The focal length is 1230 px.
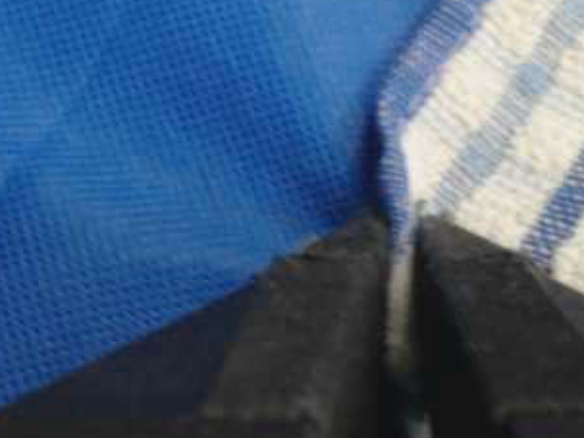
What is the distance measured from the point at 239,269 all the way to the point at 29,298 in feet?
0.088

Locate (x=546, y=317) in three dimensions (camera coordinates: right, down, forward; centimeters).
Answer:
(2.1, 0.8, 10.2)

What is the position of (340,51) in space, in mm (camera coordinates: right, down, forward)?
(6, -23, 164)

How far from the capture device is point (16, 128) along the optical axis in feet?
0.532

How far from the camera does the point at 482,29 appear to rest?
6.59 inches

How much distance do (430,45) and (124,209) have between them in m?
0.047

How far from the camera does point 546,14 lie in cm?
16.8

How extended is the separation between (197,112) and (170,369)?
77 millimetres

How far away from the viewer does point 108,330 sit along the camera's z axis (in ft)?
0.519

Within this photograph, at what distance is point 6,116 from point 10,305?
2.5cm

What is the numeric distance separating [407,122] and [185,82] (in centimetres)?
3.0

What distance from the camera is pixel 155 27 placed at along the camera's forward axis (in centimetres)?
16.4

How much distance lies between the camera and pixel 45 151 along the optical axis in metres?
0.162

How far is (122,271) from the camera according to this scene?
15.9 centimetres

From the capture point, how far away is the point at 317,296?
11.0cm

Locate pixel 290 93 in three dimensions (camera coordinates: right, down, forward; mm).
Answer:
(0, -17, 162)

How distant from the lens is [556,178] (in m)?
0.165

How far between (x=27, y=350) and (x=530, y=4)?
0.268ft
